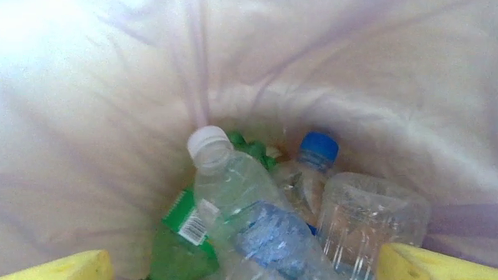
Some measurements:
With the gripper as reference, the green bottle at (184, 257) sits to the left.
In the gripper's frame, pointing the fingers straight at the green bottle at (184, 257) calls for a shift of 1.6 in left and 4.4 in down.
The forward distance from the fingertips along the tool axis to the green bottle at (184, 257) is 4.4 in.
